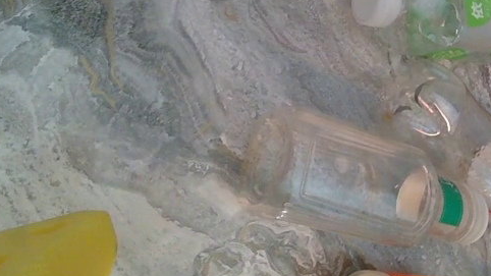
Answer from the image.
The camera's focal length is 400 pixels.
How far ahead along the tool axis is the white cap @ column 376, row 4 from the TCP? 18.1cm
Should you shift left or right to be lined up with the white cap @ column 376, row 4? Right
